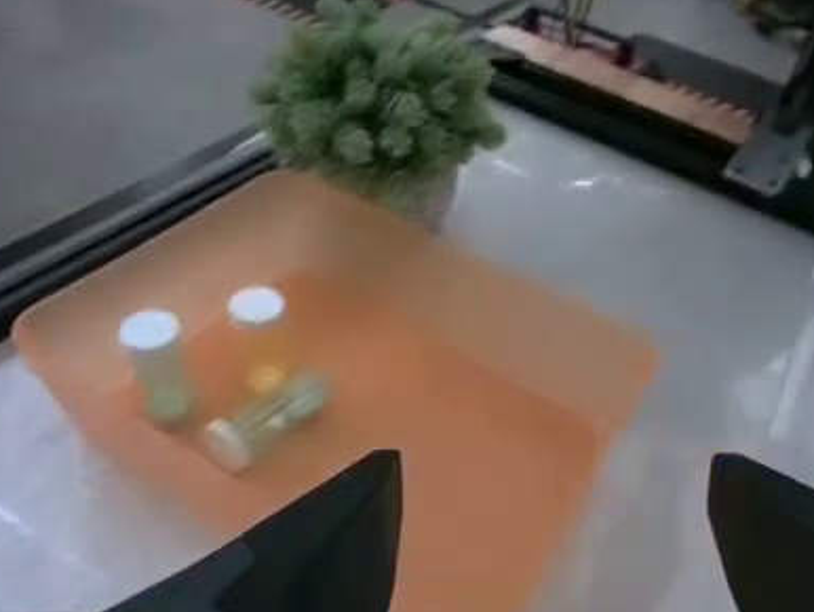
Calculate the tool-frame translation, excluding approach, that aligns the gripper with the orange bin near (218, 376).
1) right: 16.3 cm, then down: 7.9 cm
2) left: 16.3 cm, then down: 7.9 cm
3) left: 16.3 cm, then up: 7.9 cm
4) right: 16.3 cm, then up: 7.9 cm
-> 2)
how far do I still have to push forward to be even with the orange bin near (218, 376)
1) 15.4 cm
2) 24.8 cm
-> 2)
